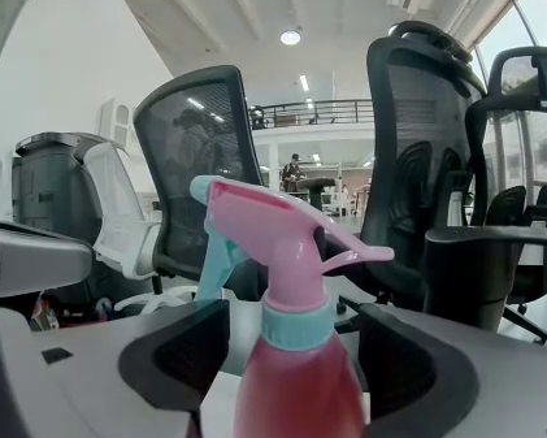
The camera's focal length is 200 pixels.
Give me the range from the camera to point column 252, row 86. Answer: 496.3 cm
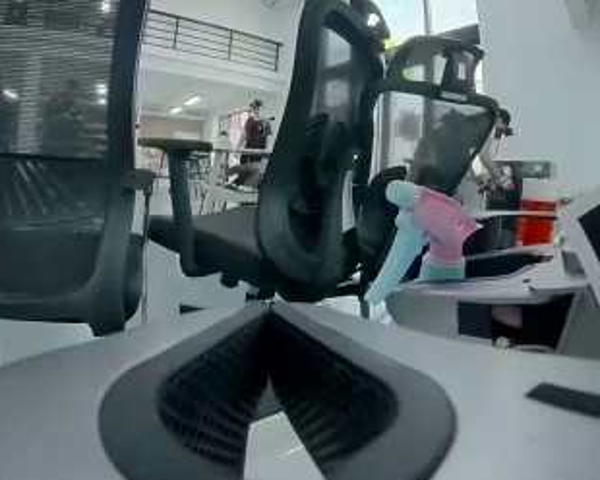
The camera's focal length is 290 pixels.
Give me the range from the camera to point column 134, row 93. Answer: 34.3 cm
